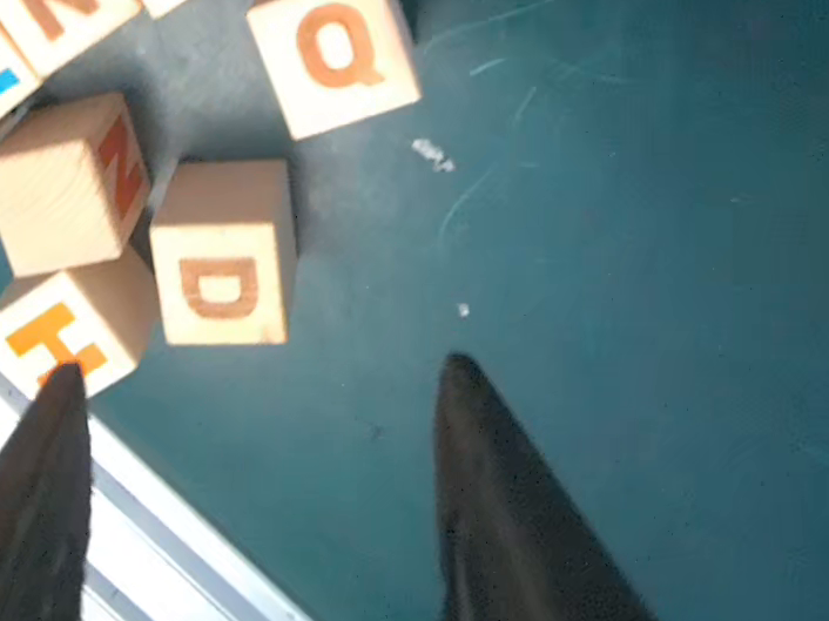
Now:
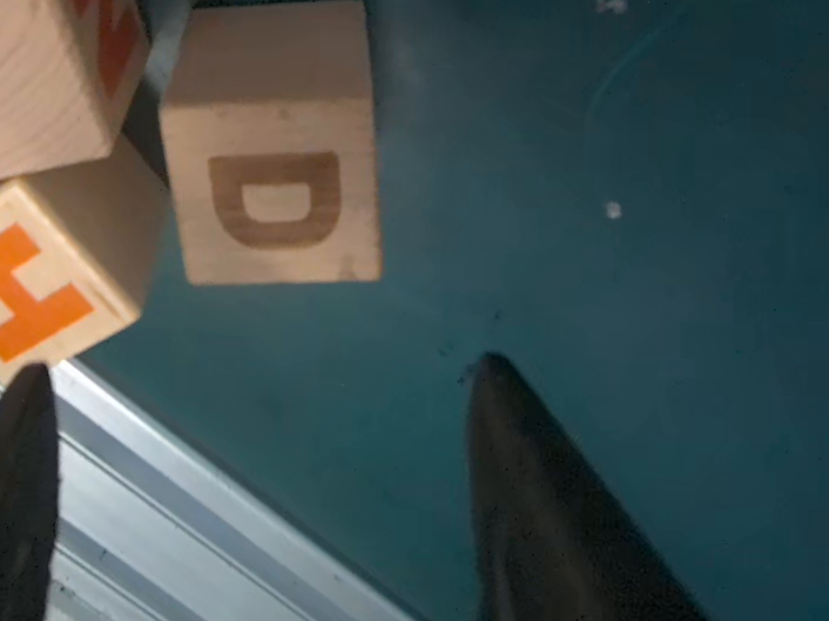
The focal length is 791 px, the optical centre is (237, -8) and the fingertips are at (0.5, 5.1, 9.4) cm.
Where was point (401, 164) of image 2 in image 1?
[318, 269]
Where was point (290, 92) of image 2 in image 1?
[226, 218]
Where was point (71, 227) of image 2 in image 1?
[95, 303]
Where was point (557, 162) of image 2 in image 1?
[421, 271]
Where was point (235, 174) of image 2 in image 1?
[194, 270]
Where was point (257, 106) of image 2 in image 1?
[205, 227]
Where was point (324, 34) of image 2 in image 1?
[257, 182]
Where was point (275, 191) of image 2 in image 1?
[219, 282]
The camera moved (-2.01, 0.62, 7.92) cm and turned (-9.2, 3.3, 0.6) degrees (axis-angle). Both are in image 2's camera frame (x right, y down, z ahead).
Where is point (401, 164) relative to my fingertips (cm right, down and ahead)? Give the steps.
Same point in image 1: (318, 269)
Lens distortion: small
Corrected for the turn = (318, 269) rotated by (9.2, -3.3, -0.6) degrees = (272, 131)
Shift in x = 272 - 401 = -129 px
Pixels from centre = 272 - 237 = 35 px
Depth = (focal length * move right - pixels from centre * move ahead) / shift = (791 * (-2.01) - 35 * 7.92) / (-129) = (-1589.91 - 277.2) / (-129) = -1867.11 / (-129) = 14.5 cm
Right of the camera: about 3.0 cm
Down from the camera: about 2.9 cm
From the fingertips = (right, down, depth) - fingertips = (3.0, 2.9, 14.5) - (0.5, 5.1, 9.4) = (2.5, -2.2, 5.1) cm
Between the fingers? no
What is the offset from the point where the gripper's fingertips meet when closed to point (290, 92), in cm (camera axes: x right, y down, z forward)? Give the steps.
Same point in image 1: (226, 218)
Lens distortion: small
Corrected for the turn = (226, 218) rotated by (9.2, -3.3, -0.6) degrees = (183, 86)
Shift in x = 183 - 290 = -107 px
Pixels from centre = 183 - 237 = -54 px
Depth = (focal length * move right - pixels from centre * move ahead) / shift = (791 * (-2.01) - (-54) * 7.92) / (-107) = (-1589.91 - (-427.68)) / (-107) = -1162.23 / (-107) = 10.9 cm
Right of the camera = (x - centre x) * depth / focal length = (290 - 237) * 10.9 / 791 = 0.7 cm
Down from the camera = (y - centre y) * depth / focal length = (92 - (-8)) * 10.9 / 791 = 1.4 cm
From the fingertips = (right, down, depth) - fingertips = (0.7, 1.4, 10.9) - (0.5, 5.1, 9.4) = (0.2, -3.7, 1.5) cm
Between the fingers? no
